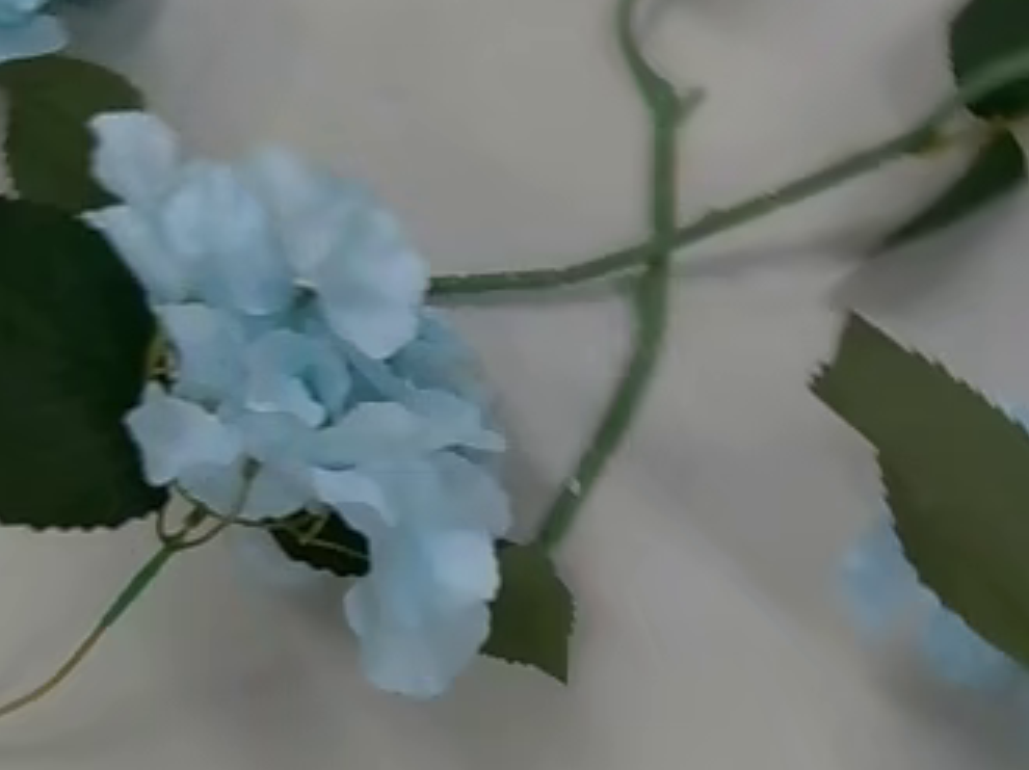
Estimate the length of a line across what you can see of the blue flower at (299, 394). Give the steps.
Actual size: about 8.9 cm
Edge pixels: (141, 452), (457, 337)
Size in pixels = sqrt((457 - 141)^2 + (452 - 337)^2) = 336 px
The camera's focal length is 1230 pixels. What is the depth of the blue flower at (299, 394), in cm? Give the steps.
Distance = focal length * actual size / size in pixels = 1230 * 8.9 / 336 = 32.6 cm
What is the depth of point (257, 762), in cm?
39.9
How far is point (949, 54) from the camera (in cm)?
32.4
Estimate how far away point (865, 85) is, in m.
0.333
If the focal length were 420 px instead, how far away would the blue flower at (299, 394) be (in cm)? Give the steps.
Distance = focal length * actual size / size in pixels = 420 * 8.9 / 336 = 11.1 cm
